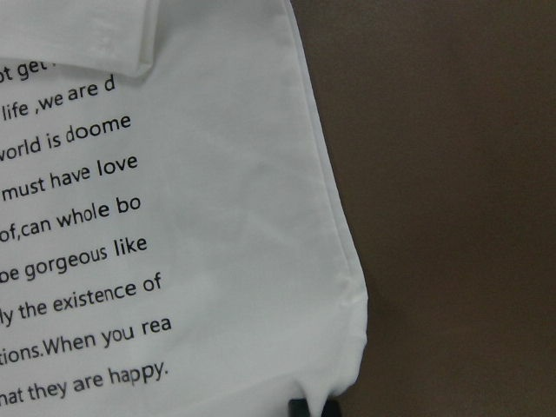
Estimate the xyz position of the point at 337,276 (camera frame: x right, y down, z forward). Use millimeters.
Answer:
(30, 36, 208)

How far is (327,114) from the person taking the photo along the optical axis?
0.211m

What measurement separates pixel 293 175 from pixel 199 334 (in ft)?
0.324

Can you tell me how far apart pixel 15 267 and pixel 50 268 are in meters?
0.022

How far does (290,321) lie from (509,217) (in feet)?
0.401

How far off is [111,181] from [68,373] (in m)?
0.110

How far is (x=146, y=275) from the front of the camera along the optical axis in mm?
219

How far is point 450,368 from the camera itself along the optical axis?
0.201m

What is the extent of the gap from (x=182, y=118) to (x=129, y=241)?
74 mm

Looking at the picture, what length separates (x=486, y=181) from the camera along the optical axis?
0.662 ft

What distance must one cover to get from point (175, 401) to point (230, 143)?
0.466 ft

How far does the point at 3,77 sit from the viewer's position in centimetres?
23.2

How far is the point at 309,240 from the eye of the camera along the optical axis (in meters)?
0.210

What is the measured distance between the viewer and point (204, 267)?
21.6 cm

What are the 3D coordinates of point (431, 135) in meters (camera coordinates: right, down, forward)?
(0.078, -0.036, 0.205)

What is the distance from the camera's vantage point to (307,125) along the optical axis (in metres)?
0.212

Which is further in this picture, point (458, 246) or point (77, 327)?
point (77, 327)

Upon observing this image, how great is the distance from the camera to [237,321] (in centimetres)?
21.3

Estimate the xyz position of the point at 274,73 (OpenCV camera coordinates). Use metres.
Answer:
(-0.002, -0.071, 0.214)
